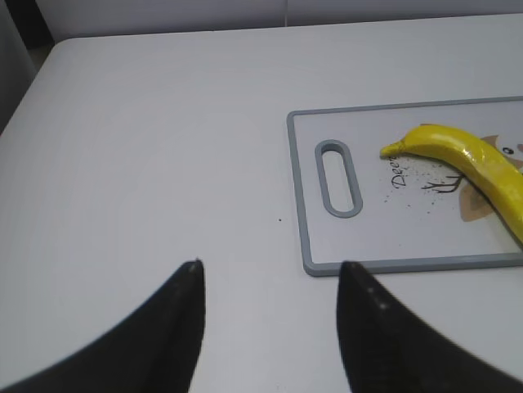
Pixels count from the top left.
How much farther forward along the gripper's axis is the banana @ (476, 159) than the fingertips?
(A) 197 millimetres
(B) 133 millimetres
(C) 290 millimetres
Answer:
C
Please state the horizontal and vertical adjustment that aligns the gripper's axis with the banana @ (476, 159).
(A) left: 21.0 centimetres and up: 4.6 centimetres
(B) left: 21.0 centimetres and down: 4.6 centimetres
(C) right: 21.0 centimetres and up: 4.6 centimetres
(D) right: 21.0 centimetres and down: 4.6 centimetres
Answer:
D
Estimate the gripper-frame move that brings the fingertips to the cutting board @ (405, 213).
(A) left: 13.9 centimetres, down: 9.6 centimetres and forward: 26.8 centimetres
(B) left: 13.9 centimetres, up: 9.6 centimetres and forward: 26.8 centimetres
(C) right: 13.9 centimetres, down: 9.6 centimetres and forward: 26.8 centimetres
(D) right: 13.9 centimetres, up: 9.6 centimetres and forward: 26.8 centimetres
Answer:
C
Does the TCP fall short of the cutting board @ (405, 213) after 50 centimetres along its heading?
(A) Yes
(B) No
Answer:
B
